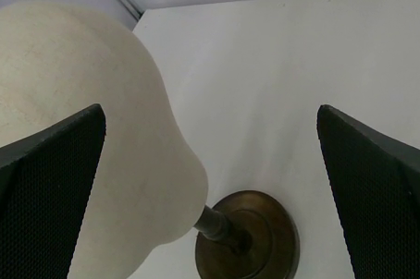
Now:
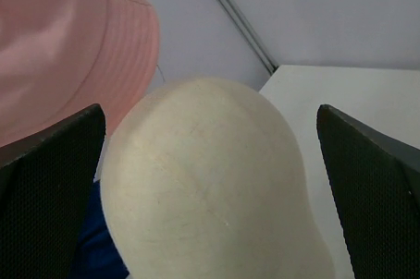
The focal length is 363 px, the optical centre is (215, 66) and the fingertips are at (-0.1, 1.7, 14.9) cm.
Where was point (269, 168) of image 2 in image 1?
[124, 83]
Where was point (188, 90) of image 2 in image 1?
[18, 11]
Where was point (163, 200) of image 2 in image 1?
[2, 135]
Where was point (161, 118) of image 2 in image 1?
out of view
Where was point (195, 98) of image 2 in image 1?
[28, 19]
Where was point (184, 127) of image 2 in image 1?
[16, 51]
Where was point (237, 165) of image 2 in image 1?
[86, 84]
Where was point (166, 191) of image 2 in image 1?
[5, 124]
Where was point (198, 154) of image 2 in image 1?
[37, 77]
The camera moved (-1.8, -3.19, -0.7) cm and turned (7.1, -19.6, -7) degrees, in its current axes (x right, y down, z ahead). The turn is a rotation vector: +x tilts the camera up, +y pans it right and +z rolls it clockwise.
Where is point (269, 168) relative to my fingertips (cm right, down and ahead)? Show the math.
In image 1: (124, 83)
Lens distortion: small
Corrected for the turn = (124, 83) rotated by (-7.1, 19.6, 7) degrees = (246, 124)
Disparity in y = 124 - 168 = -44 px
Pixels from centre = 124 - 66 = 58 px
Depth = (focal length × move down - pixels from centre × move ahead) / disparity = (363 × (-3.19) - 58 × (-0.7)) / (-44) = (-1157.97 - (-40.6)) / (-44) = -1117.37 / (-44) = 25.4 cm
Right of the camera = (x - centre x) × depth / focal length = (269 - 215) × 25.4 / 363 = 3.8 cm
Down from the camera = (y - centre y) × depth / focal length = (168 - 66) × 25.4 / 363 = 7.1 cm
From the fingertips = (right, down, depth) - fingertips = (3.8, 7.1, 25.4) - (-0.1, 1.7, 14.9) = (3.9, 5.4, 10.5) cm
Would closing now pinch that exact spot? no
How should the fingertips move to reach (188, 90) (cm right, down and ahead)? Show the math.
In image 1: (18, 11)
Lens distortion: small
Corrected for the turn = (18, 11) rotated by (-7.1, 19.6, 7) degrees = (164, 46)
Disparity in y = 46 - 90 = -44 px
Pixels from centre = 46 - 66 = -20 px
Depth = (focal length × move down - pixels from centre × move ahead) / disparity = (363 × (-3.19) - (-20) × (-0.7)) / (-44) = (-1157.97 - 14) / (-44) = -1171.97 / (-44) = 26.6 cm
Right of the camera = (x - centre x) × depth / focal length = (188 - 215) × 26.6 / 363 = -2.0 cm
Down from the camera = (y - centre y) × depth / focal length = (90 - 66) × 26.6 / 363 = 1.8 cm
From the fingertips = (right, down, depth) - fingertips = (-2.0, 1.8, 26.6) - (-0.1, 1.7, 14.9) = (-1.9, 0.1, 11.7) cm
Would closing now pinch that exact spot? no
